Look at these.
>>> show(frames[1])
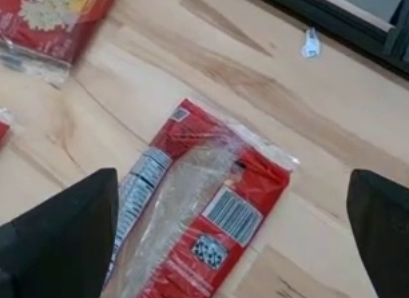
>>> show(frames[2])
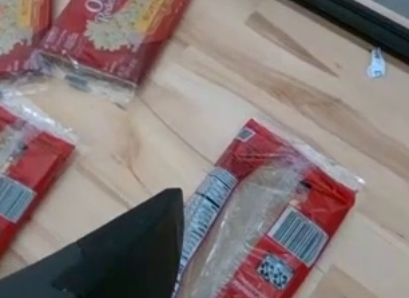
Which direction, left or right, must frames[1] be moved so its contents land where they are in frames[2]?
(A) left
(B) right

(B) right

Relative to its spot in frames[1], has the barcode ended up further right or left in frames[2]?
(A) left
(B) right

(B) right

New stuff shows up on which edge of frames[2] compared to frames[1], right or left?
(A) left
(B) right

(A) left

